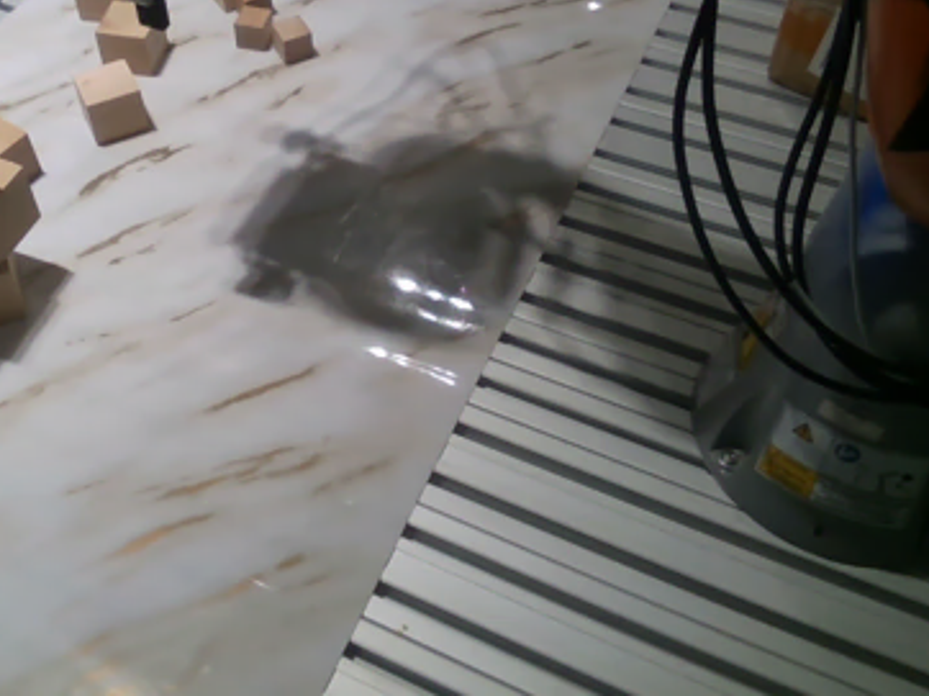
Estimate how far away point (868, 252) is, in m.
0.673
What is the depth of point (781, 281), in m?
0.717
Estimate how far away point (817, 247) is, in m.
0.695
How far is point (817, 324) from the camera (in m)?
0.687
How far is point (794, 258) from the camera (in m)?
0.710
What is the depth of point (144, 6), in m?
0.788
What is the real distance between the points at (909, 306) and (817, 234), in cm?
6.7
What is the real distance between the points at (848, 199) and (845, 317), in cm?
7.0
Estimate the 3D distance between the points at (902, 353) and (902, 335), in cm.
1.0
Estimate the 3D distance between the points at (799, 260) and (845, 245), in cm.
3.0
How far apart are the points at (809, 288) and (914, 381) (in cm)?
7.6
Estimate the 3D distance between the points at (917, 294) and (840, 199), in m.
0.071
